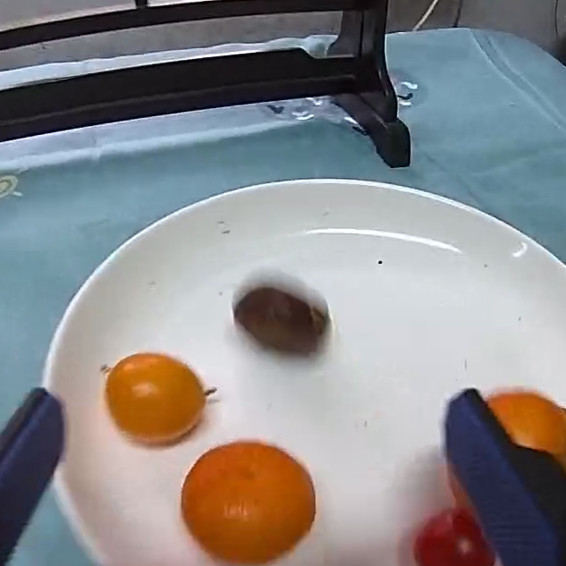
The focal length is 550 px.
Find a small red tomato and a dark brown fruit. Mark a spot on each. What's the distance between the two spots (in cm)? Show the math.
Small red tomato: at (453, 554), depth ≈ 14.8 cm
Dark brown fruit: at (279, 320), depth ≈ 23.6 cm
Gap across the image ≈ 8.6 cm
Depth gap = 23.6 - 14.8 = 8.8 cm
Total distance = √(gap across the image² + depth gap²) = √(8.6² + 8.8²) = 12.3 cm
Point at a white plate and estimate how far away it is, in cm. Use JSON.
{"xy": [443, 300], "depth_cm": 27.5}
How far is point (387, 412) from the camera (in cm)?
22.4
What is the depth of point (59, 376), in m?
0.204
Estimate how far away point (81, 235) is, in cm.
31.4
